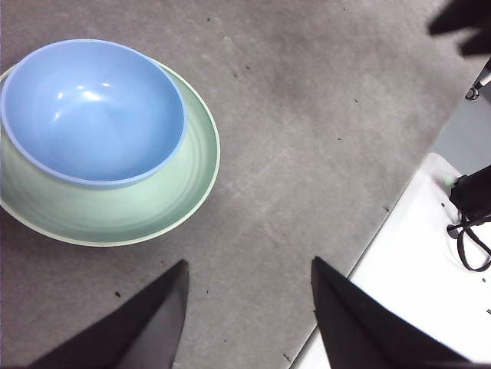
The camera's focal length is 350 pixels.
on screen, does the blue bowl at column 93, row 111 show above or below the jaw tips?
Above.
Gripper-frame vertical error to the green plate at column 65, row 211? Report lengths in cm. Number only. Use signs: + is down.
4.6
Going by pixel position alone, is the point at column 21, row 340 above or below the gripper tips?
Below.
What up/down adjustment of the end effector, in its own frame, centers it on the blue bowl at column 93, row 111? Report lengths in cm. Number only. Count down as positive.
-2.2
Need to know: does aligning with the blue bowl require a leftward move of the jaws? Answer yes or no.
Yes.
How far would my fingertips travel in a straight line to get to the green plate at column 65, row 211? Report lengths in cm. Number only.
21.5
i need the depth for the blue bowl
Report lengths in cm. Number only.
31.6
